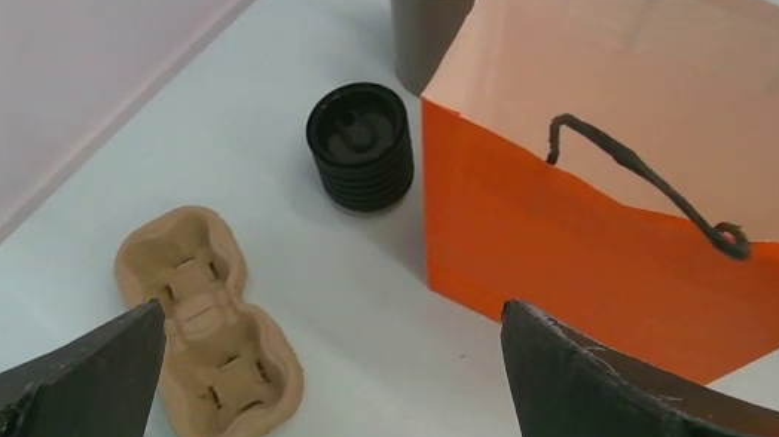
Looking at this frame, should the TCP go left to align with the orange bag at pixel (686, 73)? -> No.
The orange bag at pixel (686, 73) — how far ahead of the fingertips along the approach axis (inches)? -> Estimated 7.7 in.
